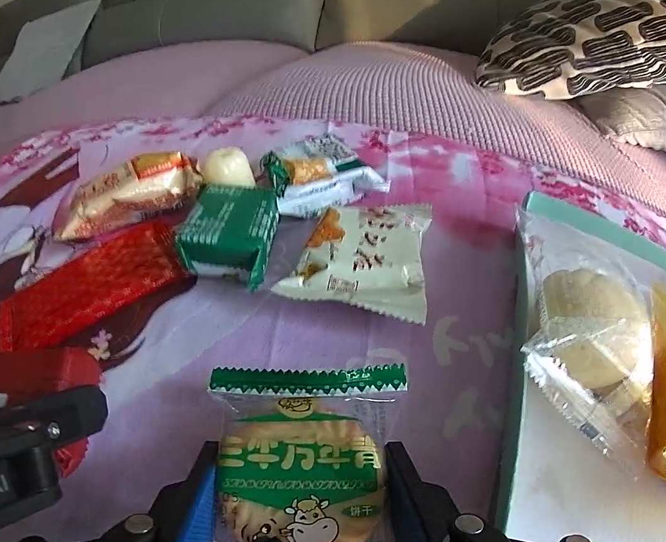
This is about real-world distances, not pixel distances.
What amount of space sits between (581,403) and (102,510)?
17.9 cm

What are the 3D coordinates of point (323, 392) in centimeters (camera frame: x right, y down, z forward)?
(-0.3, 3.8, 11.7)

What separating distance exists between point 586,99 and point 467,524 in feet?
1.842

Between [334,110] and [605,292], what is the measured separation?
33.0 centimetres

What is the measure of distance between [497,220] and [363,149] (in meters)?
0.119

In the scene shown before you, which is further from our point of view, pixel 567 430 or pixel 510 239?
pixel 510 239

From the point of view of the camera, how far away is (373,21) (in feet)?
2.425

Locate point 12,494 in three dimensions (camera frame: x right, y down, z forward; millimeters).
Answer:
(-68, 43, 50)

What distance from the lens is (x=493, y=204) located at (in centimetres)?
24.5

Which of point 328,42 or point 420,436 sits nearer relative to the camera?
point 420,436

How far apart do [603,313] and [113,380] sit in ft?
0.658

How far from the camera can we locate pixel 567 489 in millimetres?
109

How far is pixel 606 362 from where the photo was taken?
0.359ft

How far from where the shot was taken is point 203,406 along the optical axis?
0.136 m

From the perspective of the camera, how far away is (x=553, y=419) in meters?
0.131

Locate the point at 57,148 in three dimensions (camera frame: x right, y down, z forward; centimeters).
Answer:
(-29.4, -15.4, 33.4)

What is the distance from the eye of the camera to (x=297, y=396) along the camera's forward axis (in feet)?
0.380

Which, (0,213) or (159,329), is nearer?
(159,329)

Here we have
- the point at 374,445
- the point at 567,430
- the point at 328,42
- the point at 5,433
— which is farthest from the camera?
the point at 328,42

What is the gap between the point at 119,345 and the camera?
0.156 metres

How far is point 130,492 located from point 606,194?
1.284 ft

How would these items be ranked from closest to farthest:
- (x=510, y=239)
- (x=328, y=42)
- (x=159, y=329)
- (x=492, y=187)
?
(x=159, y=329) → (x=510, y=239) → (x=492, y=187) → (x=328, y=42)

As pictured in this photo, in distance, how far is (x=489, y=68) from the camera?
0.430 metres
